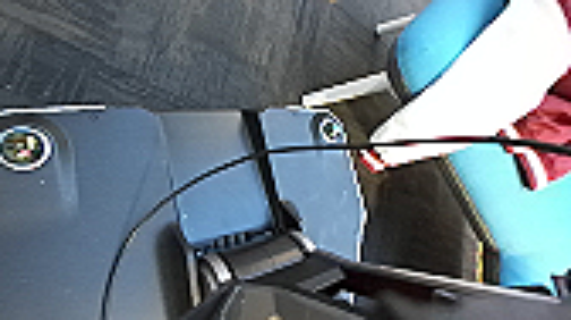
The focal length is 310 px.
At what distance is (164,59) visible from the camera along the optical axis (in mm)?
770

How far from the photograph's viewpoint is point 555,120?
0.680 meters

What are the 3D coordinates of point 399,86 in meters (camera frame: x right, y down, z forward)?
(0.287, -0.198, 0.741)

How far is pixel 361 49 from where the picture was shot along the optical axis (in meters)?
1.261

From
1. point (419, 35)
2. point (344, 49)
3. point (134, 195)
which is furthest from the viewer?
point (344, 49)

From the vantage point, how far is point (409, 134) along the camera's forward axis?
72.5cm

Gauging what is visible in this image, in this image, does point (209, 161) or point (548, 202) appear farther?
point (548, 202)

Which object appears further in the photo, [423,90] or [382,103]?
[382,103]

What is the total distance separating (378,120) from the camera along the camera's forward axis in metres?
1.239

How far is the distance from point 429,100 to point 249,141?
425 millimetres

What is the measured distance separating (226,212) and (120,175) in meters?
0.175

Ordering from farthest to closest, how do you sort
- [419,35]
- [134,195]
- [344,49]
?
[344,49], [419,35], [134,195]

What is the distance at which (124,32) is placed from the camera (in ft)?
2.354

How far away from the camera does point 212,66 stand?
0.848m

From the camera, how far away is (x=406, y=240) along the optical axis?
1269 mm

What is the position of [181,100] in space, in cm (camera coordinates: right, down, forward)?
(-25.5, -17.4, 78.1)

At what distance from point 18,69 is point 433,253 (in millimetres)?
1543

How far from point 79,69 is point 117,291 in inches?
19.48

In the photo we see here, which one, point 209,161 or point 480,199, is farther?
point 480,199

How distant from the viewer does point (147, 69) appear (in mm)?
740

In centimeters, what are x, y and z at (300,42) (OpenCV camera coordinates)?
(6.8, -43.8, 106.3)

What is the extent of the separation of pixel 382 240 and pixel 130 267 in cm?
97.9

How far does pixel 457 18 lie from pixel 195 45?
630 mm
